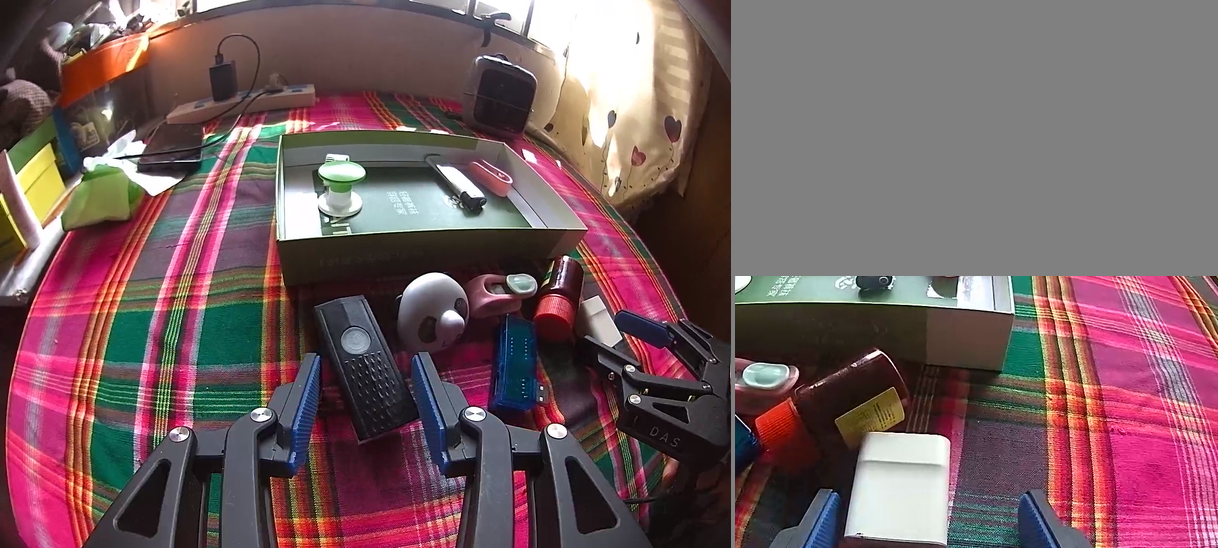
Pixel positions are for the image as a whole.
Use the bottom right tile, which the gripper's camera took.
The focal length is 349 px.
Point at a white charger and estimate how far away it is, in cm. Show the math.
Location: (901, 487)
Edge pixels: (848, 507), (948, 514)
Size in pixels = sqrt((948 - 848)^2 + (514 - 507)^2) = 100 px
Real size: about 3.2 cm
Depth = focal length * real size / size in pixels = 349 * 3.2 / 100 = 11.2 cm
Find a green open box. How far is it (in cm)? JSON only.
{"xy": [817, 329], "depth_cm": 15.8}
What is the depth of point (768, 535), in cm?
11.8
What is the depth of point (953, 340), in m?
0.157
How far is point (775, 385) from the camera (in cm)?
13.6
